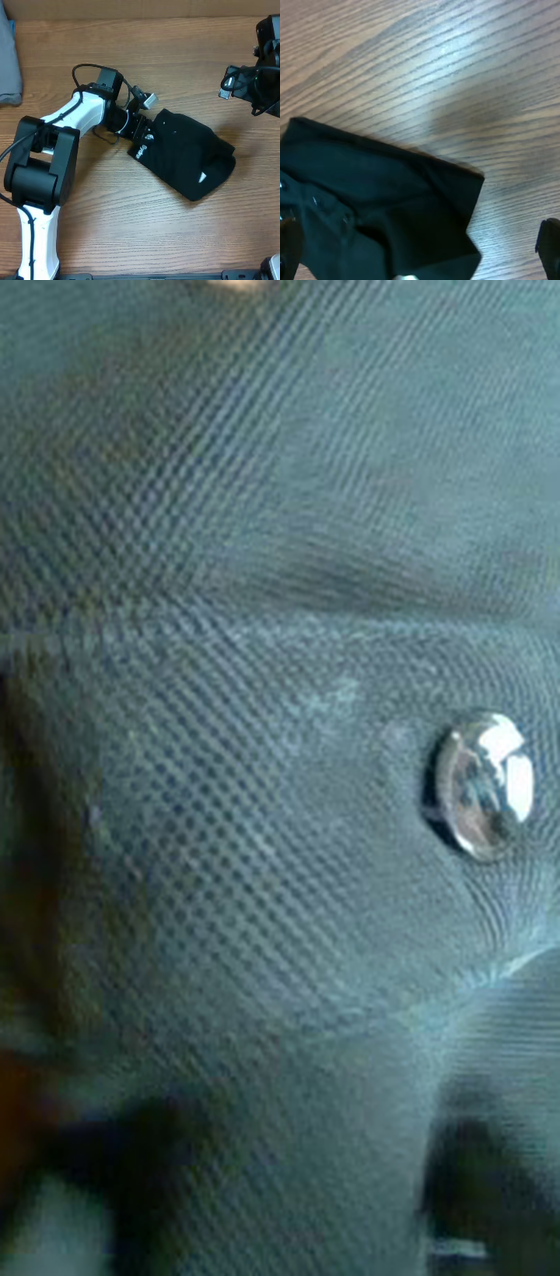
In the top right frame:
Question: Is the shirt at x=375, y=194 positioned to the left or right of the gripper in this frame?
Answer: Left.

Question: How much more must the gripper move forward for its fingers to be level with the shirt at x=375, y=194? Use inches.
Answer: 6.3 inches.

